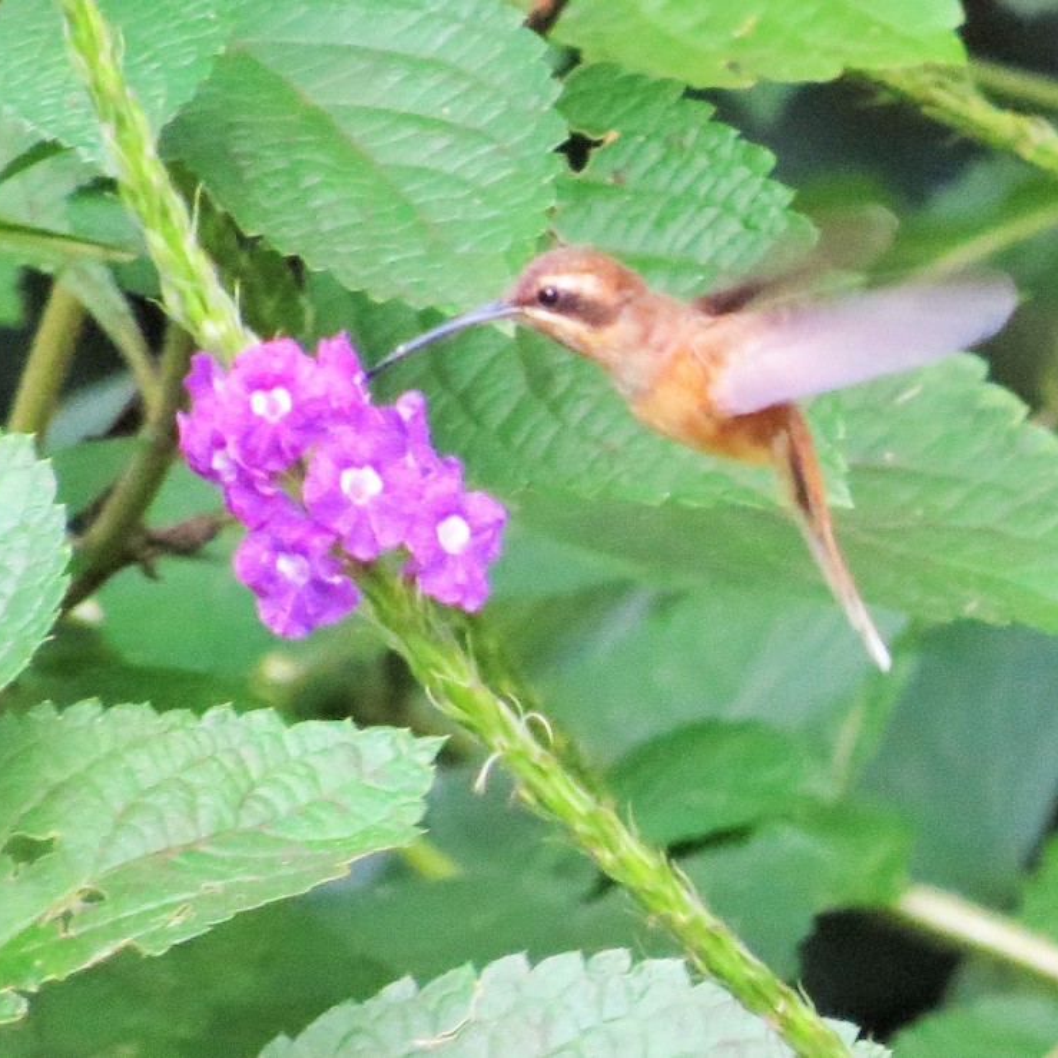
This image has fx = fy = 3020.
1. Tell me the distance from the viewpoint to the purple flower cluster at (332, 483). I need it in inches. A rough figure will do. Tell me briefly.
From the lens, the purple flower cluster at (332, 483) is about 15 in away.
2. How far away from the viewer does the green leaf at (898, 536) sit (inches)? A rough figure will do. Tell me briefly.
The estimated depth of the green leaf at (898, 536) from the camera is 19 in.
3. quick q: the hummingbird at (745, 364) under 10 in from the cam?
no
